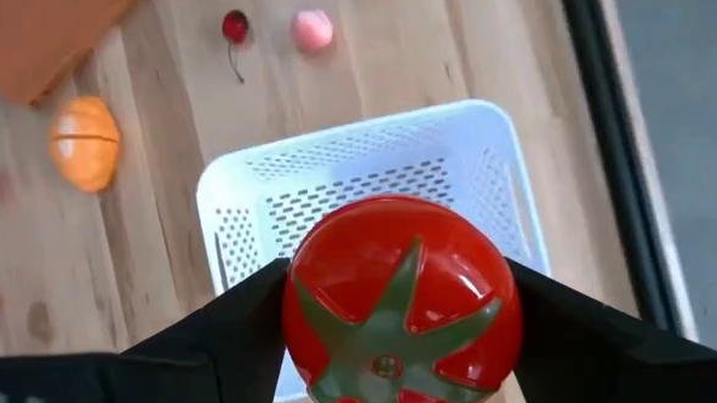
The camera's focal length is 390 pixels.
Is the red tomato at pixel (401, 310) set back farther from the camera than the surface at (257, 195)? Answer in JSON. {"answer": false}
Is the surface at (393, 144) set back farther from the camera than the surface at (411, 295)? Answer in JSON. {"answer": true}
